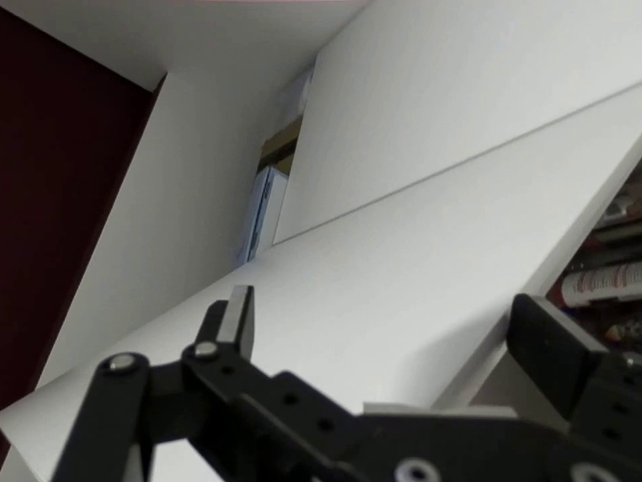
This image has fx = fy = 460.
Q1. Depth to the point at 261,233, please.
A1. The camera is separated from the point at 261,233 by 102.4 cm.

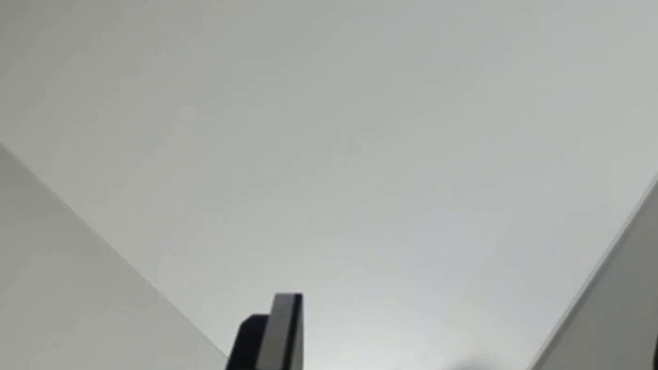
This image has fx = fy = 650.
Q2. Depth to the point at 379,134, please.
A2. The camera is separated from the point at 379,134 by 22.2 cm.

